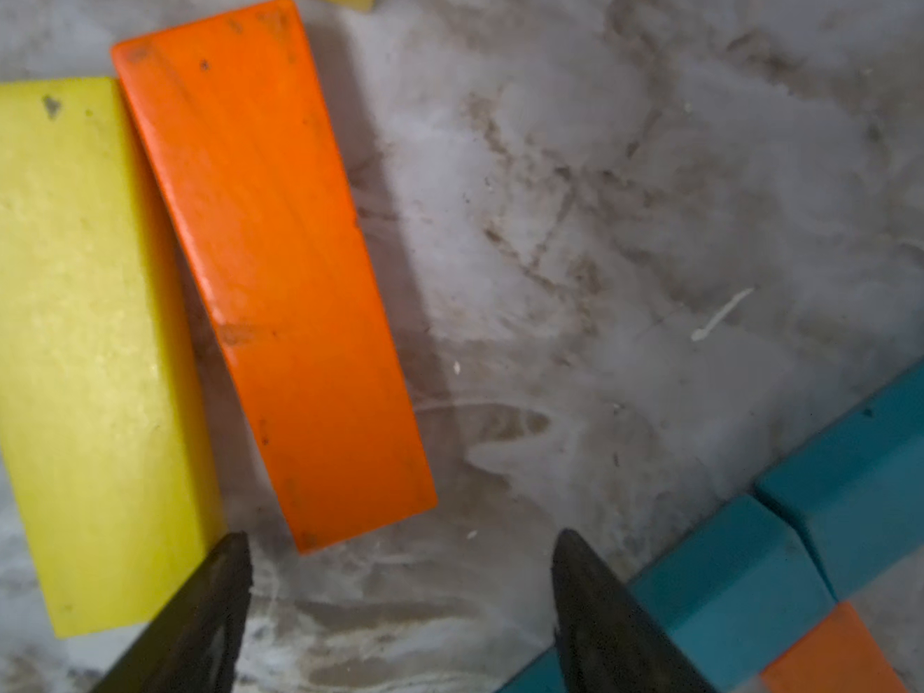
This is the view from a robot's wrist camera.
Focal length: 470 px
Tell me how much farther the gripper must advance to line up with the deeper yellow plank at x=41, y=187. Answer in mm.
About 8 mm along the axis.
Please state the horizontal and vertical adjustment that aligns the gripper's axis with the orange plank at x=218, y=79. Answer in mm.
The move is 29 mm left and 83 mm up.
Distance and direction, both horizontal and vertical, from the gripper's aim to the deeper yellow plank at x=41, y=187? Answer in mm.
Go 56 mm left and 69 mm up.
